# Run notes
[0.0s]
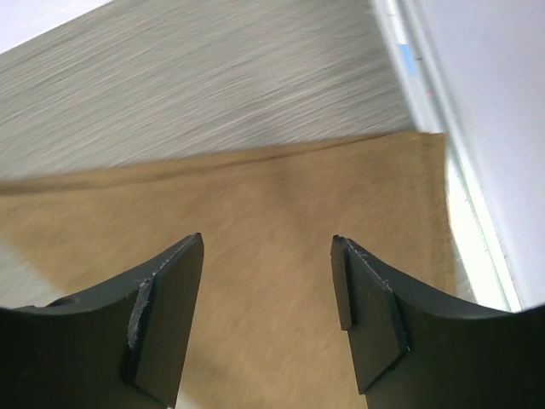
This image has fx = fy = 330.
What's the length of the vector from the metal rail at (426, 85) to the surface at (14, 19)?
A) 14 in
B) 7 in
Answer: A
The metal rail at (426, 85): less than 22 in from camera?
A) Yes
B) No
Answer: A
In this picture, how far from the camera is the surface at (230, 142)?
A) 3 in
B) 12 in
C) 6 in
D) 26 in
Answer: B
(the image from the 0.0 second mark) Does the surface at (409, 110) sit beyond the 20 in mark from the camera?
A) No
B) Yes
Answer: A
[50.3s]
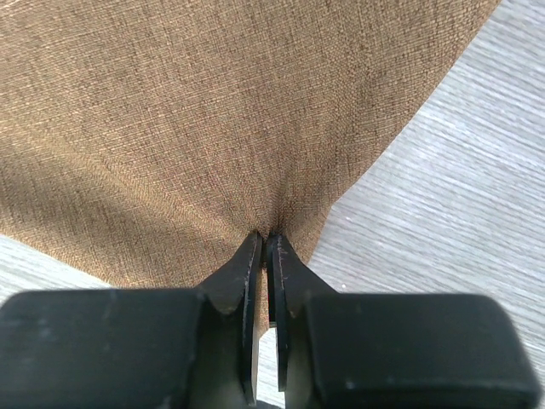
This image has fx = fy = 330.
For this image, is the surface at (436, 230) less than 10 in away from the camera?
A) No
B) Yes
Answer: B
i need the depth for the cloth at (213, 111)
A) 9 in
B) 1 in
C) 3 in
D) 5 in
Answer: D
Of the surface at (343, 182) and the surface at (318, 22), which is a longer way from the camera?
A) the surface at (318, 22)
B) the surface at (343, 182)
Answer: B
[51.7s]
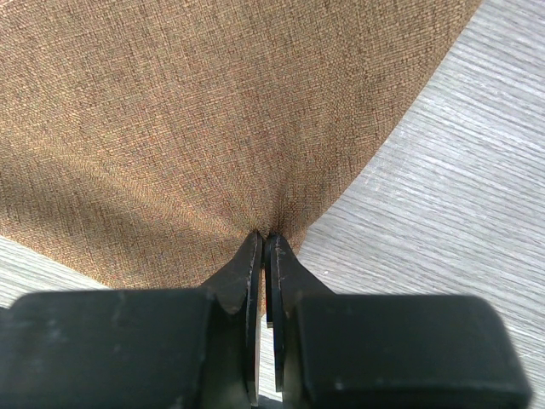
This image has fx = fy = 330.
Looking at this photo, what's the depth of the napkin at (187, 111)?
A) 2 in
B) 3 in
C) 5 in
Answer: C
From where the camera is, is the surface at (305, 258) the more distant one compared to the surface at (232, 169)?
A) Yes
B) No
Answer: A
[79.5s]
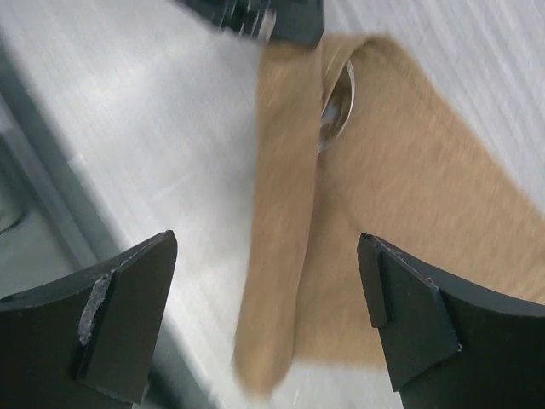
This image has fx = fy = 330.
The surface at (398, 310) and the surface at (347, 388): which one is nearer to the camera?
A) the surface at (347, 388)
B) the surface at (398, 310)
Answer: B
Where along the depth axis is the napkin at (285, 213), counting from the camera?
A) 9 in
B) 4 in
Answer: A
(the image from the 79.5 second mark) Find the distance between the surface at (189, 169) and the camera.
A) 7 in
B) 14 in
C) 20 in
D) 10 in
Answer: D
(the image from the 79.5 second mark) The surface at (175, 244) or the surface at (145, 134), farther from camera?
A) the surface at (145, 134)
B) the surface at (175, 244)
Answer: A
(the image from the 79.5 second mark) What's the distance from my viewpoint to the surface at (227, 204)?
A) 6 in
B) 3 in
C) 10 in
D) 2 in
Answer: C
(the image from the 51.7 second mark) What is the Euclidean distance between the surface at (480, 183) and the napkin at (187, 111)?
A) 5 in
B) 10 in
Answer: A
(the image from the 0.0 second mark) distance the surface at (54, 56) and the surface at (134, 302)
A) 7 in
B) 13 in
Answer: B
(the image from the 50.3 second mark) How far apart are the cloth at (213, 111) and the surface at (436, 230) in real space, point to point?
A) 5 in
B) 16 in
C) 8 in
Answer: A
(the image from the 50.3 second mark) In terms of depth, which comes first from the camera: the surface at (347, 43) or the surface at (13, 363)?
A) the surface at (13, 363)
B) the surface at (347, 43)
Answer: A
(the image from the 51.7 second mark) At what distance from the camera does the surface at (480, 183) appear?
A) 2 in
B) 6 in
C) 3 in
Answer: B
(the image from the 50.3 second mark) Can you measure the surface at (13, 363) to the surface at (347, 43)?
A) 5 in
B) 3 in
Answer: A
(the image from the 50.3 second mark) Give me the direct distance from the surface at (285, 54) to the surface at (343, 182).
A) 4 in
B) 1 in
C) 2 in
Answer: C
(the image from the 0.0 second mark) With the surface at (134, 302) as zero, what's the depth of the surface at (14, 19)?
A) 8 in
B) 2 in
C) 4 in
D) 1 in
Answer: A
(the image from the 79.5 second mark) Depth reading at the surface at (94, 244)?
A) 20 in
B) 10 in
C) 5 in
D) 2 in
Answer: B
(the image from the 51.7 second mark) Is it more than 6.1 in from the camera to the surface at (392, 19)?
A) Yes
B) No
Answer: B
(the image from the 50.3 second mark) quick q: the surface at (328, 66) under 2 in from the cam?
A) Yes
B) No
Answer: B
